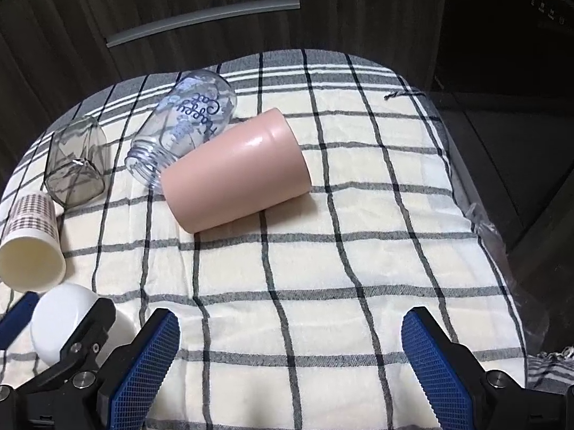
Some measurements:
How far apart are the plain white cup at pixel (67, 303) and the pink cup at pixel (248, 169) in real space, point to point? about 15.9 cm
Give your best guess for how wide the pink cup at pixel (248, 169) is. about 6.5 cm
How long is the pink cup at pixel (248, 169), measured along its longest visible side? about 10.6 cm
